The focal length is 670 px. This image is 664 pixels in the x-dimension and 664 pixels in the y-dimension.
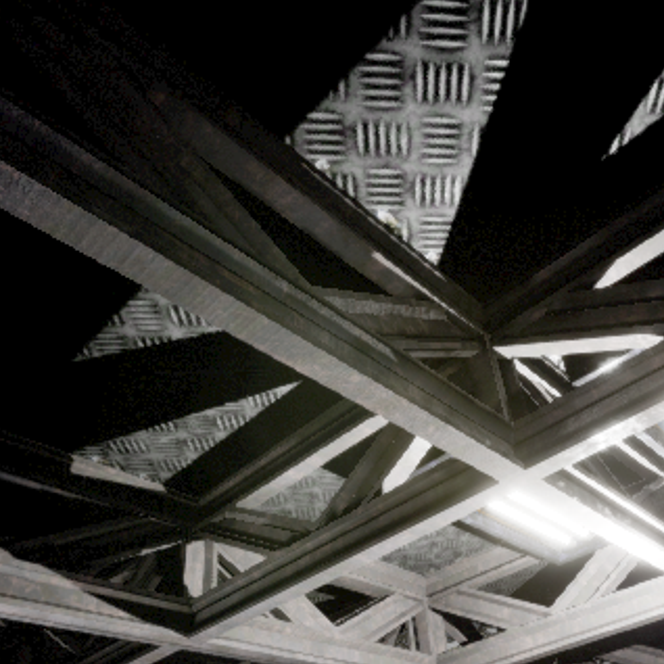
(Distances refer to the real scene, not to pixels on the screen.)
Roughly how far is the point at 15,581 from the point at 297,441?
138 cm

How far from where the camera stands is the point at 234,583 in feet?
10.3

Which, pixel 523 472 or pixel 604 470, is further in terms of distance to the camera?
pixel 604 470

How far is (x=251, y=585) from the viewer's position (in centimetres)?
309

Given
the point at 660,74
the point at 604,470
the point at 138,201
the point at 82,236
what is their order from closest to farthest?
the point at 82,236 → the point at 138,201 → the point at 660,74 → the point at 604,470

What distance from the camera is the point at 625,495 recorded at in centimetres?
289

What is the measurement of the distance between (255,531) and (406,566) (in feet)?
5.96

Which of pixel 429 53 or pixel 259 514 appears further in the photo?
pixel 259 514

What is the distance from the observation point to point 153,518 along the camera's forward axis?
3.50 m

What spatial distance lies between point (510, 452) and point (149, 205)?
1439 millimetres

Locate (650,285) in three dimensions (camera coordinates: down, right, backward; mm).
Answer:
(-147, 1061, -2186)

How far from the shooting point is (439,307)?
2459 mm

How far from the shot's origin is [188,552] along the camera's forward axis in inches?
138

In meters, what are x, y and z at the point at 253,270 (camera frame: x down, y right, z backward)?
(-0.14, -0.19, -1.72)

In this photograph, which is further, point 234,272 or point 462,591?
point 462,591

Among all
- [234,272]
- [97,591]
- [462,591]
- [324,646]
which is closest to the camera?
[234,272]

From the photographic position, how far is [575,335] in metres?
2.32

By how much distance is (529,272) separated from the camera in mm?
2634

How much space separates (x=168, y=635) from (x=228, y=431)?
104 cm

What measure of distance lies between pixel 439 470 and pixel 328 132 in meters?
1.25

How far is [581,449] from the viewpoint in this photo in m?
2.12

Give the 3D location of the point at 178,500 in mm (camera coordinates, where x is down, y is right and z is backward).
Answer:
(947, -841, -3675)

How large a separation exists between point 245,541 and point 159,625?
57 cm
